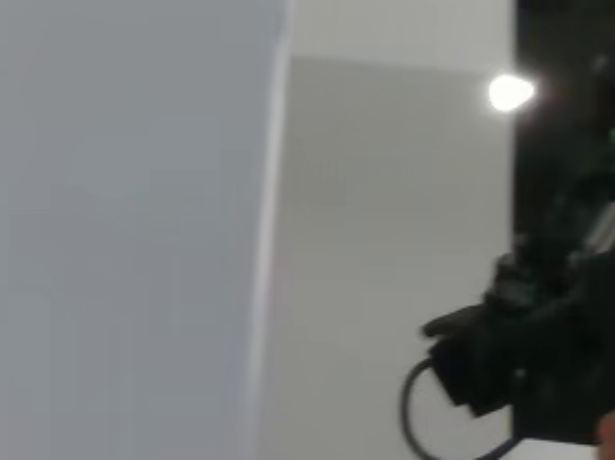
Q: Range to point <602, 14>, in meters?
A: 4.344 meters.
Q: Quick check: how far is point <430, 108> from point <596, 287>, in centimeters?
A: 116.2 centimeters.
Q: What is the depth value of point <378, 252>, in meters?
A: 1.829 meters.
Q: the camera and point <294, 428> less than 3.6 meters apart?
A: Yep.
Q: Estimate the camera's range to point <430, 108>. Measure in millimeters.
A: 1932 millimeters.
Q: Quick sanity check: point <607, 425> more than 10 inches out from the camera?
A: Yep.
